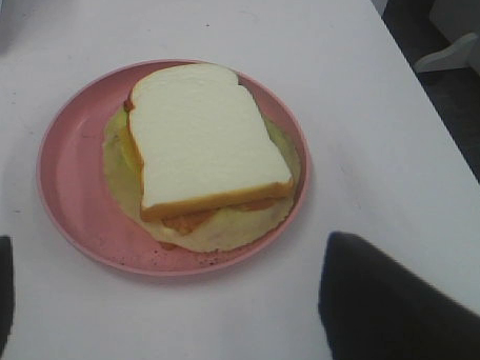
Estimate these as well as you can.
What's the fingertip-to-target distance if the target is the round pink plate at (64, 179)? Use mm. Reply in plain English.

Approximately 313mm.

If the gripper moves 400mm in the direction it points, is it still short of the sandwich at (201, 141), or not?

No.

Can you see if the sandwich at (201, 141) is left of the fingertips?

No.

